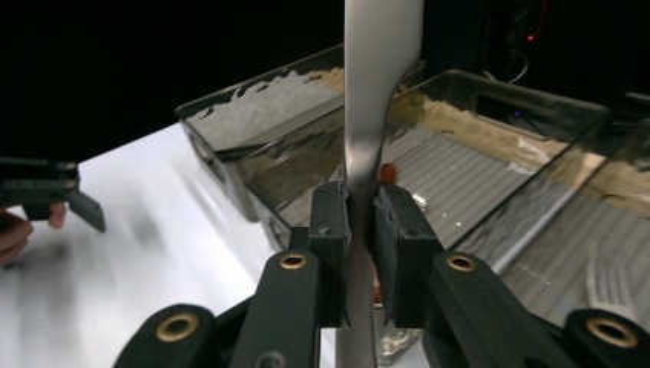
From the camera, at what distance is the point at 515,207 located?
221mm

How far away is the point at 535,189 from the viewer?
231 millimetres

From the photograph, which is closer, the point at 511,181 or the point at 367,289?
the point at 367,289

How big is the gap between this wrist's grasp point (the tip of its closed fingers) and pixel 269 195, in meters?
0.197

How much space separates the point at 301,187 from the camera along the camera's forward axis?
0.329 meters

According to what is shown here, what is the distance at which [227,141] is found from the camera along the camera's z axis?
44.1 centimetres

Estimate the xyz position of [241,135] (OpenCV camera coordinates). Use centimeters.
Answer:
(-11.2, -6.5, 45.0)

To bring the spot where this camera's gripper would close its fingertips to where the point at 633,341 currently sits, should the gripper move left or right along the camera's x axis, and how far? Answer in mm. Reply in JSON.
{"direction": "right", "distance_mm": 39}

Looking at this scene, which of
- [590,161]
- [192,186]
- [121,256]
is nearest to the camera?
[590,161]

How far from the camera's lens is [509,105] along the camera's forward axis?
1.095 feet

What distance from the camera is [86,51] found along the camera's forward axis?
56.9 cm

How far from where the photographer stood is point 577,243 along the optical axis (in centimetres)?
26.0

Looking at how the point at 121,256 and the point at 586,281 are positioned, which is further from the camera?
the point at 121,256

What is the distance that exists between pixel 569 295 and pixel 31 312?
43.2 centimetres

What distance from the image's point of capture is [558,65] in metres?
1.293

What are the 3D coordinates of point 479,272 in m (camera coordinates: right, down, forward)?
(0.030, 0.017, 0.065)

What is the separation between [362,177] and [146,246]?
308mm

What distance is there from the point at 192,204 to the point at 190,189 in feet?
0.097

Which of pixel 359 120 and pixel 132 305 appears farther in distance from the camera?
pixel 132 305

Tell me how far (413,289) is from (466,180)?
0.288m

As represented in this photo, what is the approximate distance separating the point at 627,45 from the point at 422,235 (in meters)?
1.438

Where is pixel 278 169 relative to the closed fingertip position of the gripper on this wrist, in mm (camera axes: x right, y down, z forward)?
(-50, -19, 183)

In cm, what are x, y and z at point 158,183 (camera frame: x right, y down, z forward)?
(-20.6, -0.1, 41.2)

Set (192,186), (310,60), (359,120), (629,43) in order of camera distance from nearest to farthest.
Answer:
(359,120)
(192,186)
(310,60)
(629,43)

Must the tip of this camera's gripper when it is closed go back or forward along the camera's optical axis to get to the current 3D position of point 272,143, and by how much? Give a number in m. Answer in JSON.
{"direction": "forward", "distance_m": 0.186}

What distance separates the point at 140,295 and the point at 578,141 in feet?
1.221

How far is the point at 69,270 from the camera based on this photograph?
1.056 feet
